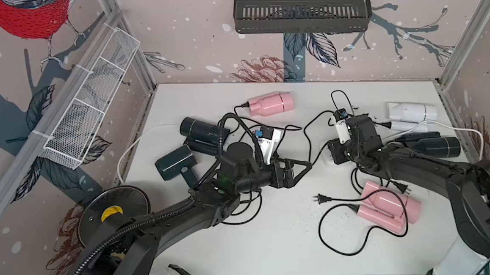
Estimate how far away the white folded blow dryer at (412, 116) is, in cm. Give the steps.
Edges: (386, 116), (437, 116)
True span ~ 17.0 cm
Apparent span = 437 - 386 = 51 px
Focal length ~ 310 px
Depth = focal length * true span / apparent span = 310 * 17.0 / 51 = 103.3 cm
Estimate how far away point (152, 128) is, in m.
1.083
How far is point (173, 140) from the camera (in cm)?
106.3
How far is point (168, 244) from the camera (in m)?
0.505
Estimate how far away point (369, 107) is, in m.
1.147
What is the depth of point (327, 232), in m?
0.861
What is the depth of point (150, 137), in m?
1.073
